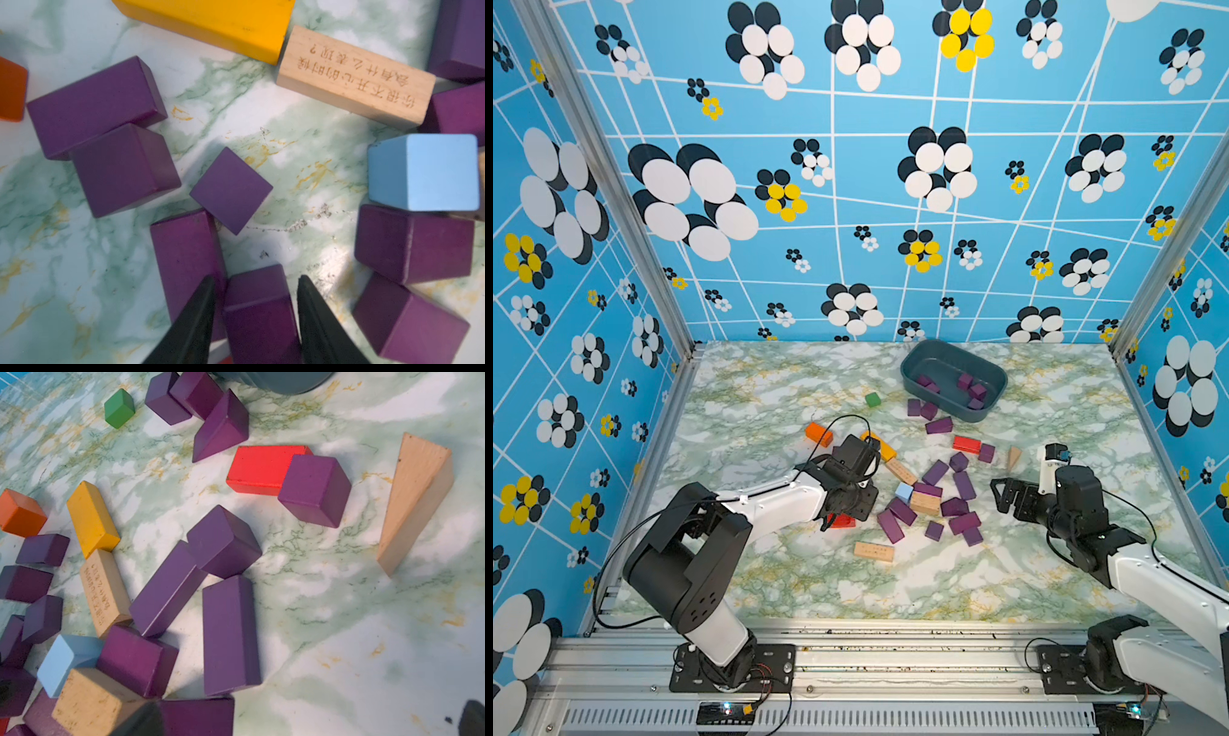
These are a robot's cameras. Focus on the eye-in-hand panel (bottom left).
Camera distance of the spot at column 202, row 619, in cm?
Somewhere near 19.7 centimeters.
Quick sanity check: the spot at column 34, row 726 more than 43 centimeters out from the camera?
Nope.
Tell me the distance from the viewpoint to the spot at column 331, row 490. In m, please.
Depth: 0.163 meters.
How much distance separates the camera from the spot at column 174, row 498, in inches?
Somewhere near 10.9 inches.
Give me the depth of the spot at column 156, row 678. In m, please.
Maybe 0.208 meters.
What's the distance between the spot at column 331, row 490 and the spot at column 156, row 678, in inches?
About 6.0 inches.
